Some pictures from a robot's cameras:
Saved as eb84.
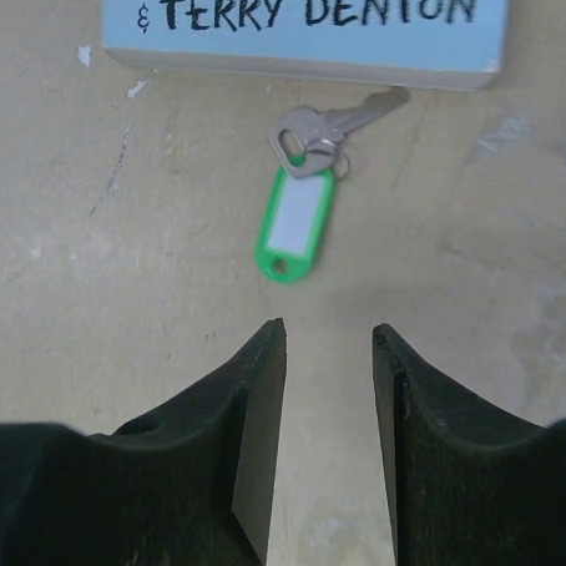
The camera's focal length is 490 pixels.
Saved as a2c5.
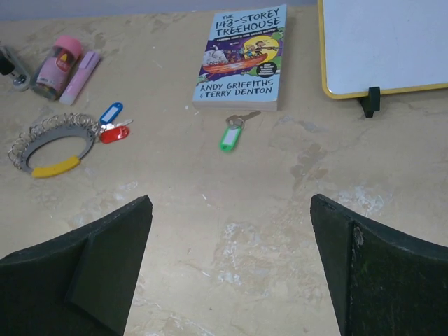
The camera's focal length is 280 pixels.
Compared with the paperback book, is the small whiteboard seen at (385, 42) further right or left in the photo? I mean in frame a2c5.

right

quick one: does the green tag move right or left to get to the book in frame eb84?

right

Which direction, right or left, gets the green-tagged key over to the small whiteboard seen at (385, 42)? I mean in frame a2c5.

right

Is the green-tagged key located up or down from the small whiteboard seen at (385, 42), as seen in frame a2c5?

down

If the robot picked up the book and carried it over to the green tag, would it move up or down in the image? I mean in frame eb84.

down

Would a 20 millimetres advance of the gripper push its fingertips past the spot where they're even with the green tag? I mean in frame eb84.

no

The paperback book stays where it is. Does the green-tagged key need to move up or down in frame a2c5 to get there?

up

